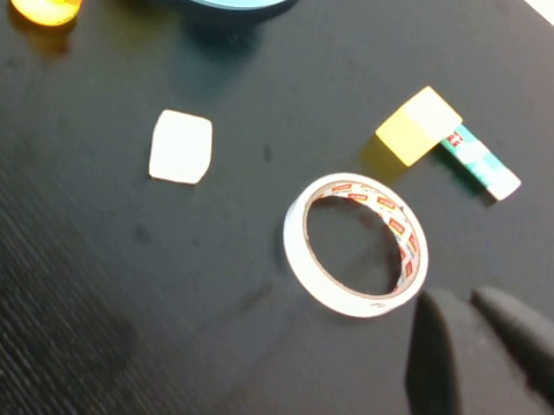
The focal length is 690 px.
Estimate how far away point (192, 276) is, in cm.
43.4
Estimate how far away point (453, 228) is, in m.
0.510
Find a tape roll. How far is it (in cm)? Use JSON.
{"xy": [361, 189], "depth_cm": 47.9}
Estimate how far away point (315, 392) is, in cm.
41.9
